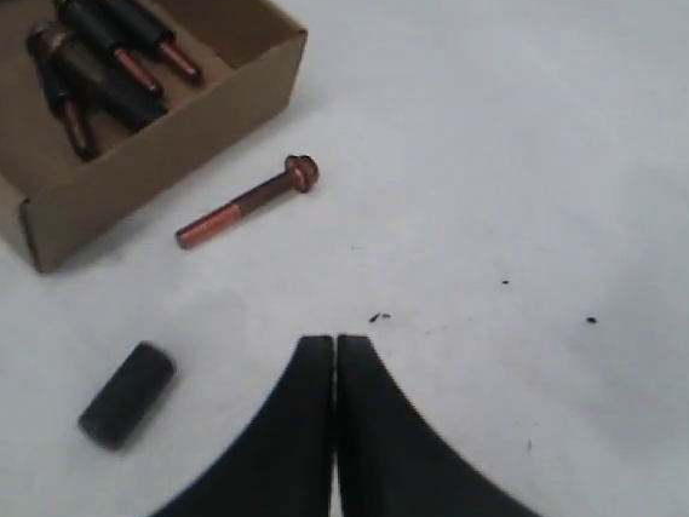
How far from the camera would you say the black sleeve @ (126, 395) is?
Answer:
Roughly 221 mm from the viewpoint.
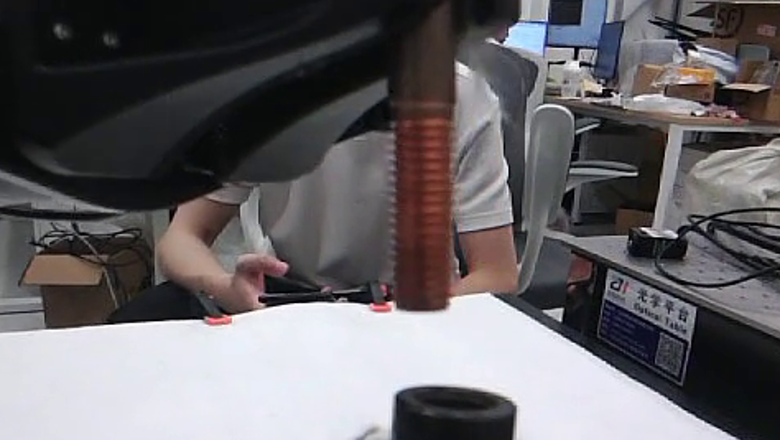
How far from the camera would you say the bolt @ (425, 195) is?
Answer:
Roughly 108 mm from the viewpoint.
